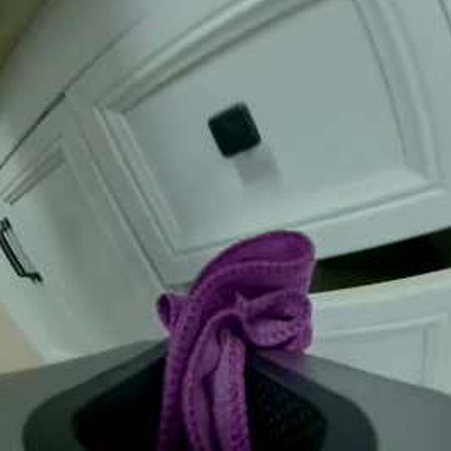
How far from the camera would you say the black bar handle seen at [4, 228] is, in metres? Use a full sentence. Looking through the camera, the black bar handle seen at [4, 228] is about 0.388 m away.
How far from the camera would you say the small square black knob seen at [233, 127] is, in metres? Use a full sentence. Looking through the camera, the small square black knob seen at [233, 127] is about 0.167 m away.
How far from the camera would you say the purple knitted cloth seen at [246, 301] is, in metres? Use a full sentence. Looking through the camera, the purple knitted cloth seen at [246, 301] is about 0.097 m away.
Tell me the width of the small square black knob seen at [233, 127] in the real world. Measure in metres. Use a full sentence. The breadth of the small square black knob seen at [233, 127] is about 0.028 m.
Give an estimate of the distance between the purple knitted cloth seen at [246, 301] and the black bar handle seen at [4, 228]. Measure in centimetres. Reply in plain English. Straight-line distance, the purple knitted cloth seen at [246, 301] to the black bar handle seen at [4, 228]: 48.4 cm.
